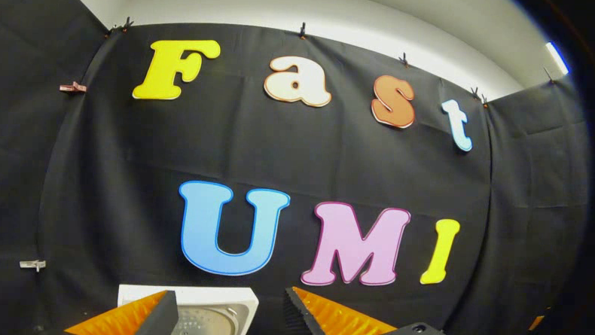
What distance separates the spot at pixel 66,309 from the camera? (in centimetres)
38.8 cm.
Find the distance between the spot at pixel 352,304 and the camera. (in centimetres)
65.8 cm.
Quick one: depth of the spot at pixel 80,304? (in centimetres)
42.9 cm.
